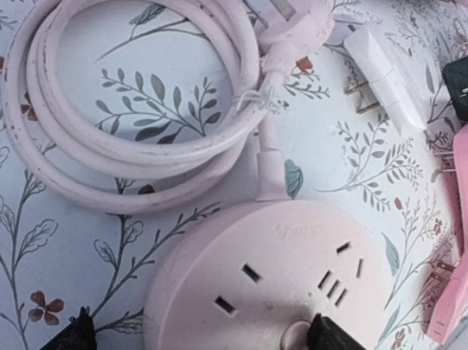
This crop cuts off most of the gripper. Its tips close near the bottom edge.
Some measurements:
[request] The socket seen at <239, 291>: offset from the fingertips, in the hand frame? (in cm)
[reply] right by 1.1 cm, then up by 2.2 cm, then forward by 0.1 cm
